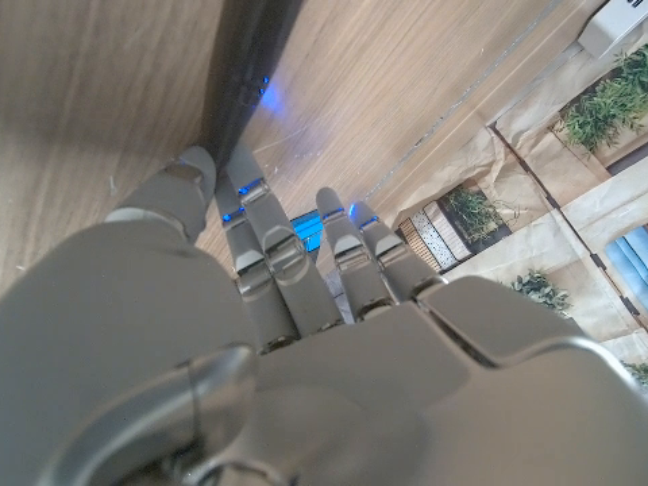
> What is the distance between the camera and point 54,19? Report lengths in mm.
73 mm or so.
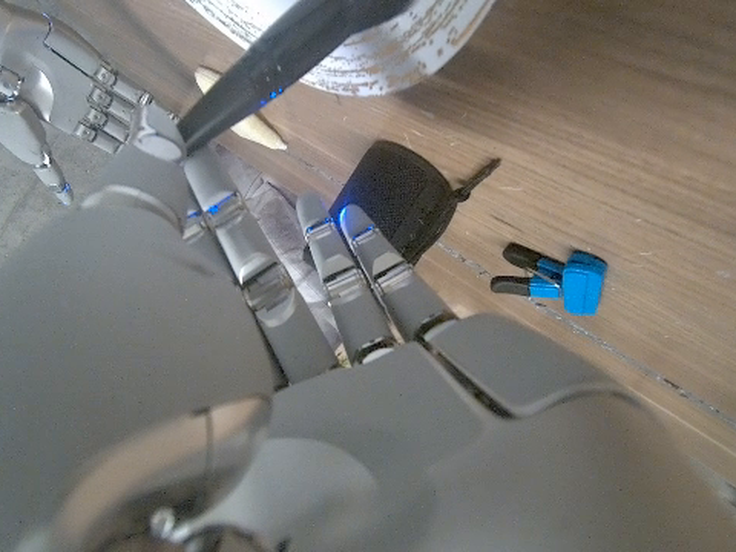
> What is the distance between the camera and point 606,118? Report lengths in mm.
139 mm or so.
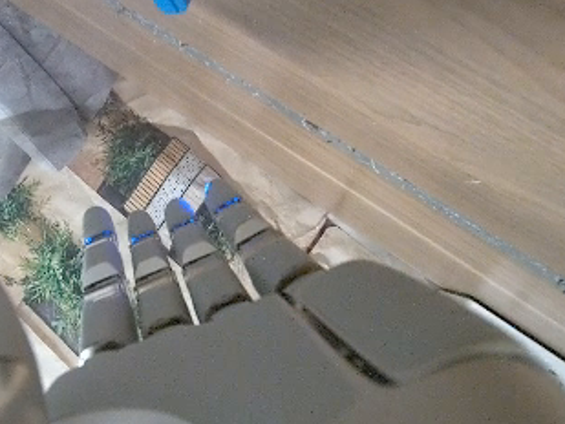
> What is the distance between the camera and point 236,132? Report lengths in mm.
466 mm or so.
